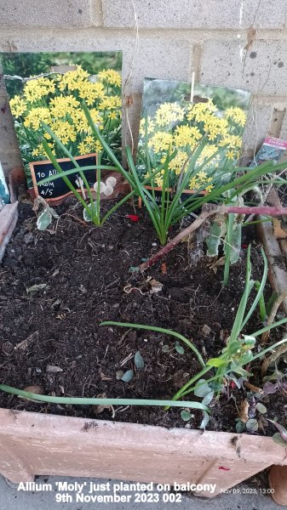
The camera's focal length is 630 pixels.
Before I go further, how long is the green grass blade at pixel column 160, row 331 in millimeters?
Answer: close to 96 millimeters
